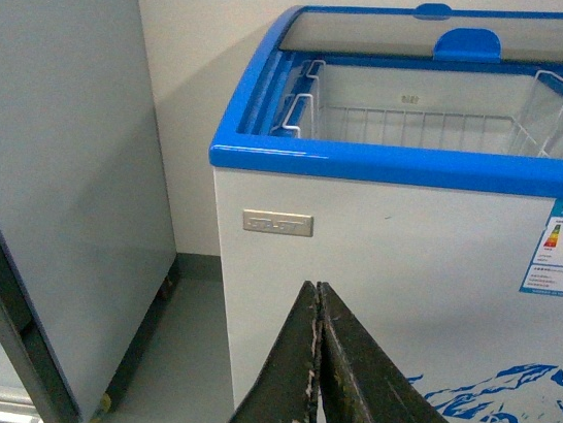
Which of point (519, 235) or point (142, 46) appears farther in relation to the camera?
point (142, 46)

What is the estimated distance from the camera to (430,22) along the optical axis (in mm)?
686

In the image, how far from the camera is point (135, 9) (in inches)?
34.19

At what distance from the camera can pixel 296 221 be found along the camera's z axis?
1.336 ft

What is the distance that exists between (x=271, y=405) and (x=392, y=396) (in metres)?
0.019

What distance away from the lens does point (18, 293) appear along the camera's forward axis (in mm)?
603

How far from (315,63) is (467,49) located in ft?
0.993

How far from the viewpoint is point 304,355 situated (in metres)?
0.073

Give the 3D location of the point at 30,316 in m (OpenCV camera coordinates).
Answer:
(-0.392, 0.163, 0.632)

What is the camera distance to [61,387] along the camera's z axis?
733 mm

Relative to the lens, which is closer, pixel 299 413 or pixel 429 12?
pixel 299 413

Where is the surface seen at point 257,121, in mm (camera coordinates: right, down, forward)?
(-26, -96, 438)

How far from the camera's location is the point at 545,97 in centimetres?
71.6

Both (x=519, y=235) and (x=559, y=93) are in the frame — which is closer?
(x=519, y=235)

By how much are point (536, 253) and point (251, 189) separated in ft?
0.894

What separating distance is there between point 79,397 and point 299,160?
0.712 metres

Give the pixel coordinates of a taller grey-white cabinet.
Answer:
(52, 163)

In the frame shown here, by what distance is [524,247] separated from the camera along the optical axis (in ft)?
1.243
